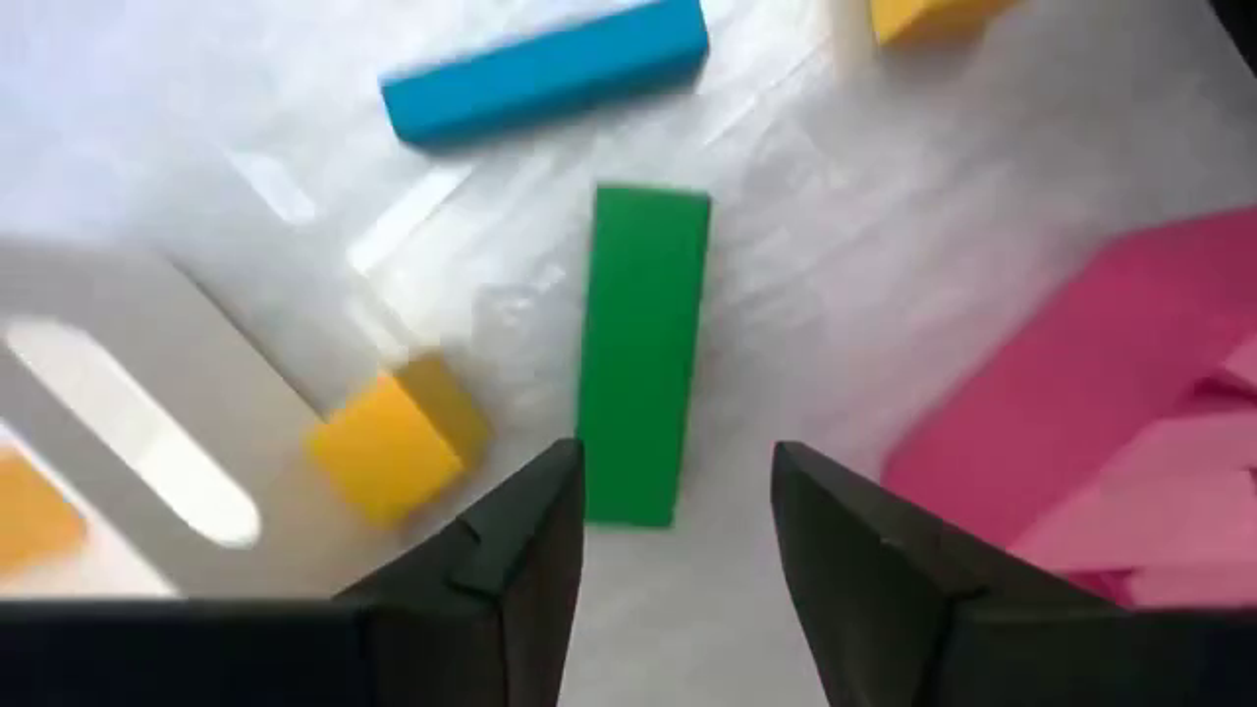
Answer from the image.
What is the longest measurement of the green block at column 653, row 222?
[A] 85 mm
[B] 165 mm
A

Give me the width of the yellow cube at column 403, row 440, please.
[A] 40 mm
[B] 172 mm
[C] 19 mm
[D] 83 mm
A

Would you mind estimating how wide the green block at column 653, row 222 is?
28 mm

